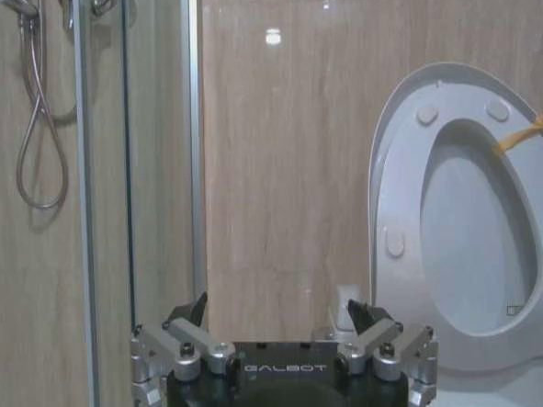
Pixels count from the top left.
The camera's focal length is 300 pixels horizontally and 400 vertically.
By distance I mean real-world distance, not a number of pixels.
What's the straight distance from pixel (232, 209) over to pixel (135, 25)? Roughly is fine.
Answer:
approx. 43 cm
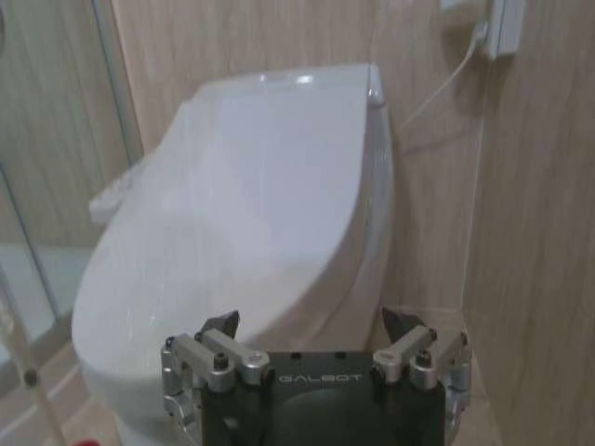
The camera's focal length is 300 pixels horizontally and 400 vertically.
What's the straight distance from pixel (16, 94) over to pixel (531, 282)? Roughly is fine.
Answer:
approx. 114 cm
